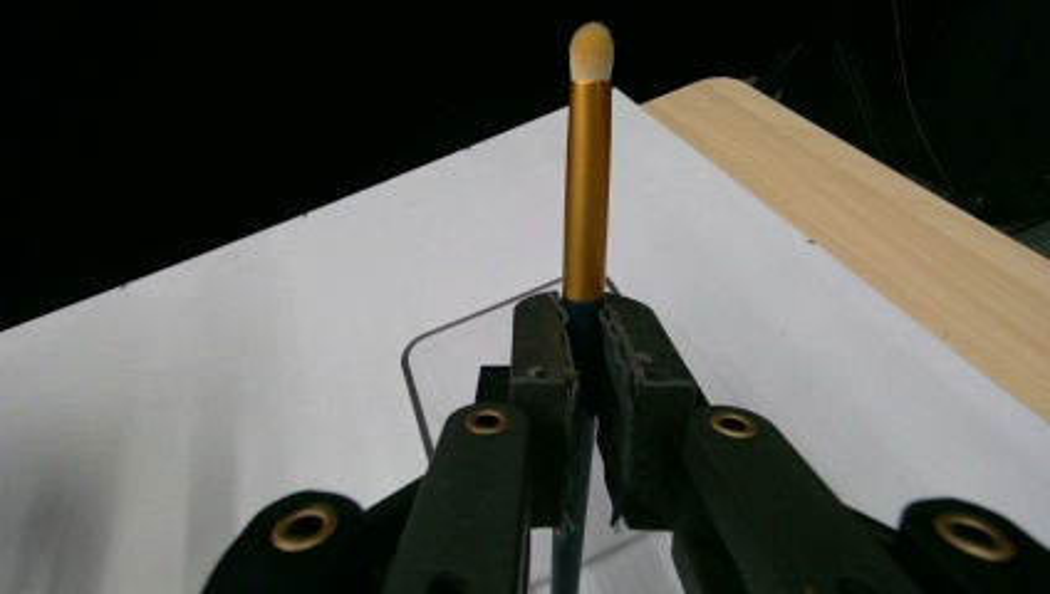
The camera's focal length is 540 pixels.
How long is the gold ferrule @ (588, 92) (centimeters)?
About 3.6 cm.
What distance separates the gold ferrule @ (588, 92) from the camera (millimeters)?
About 85 mm.
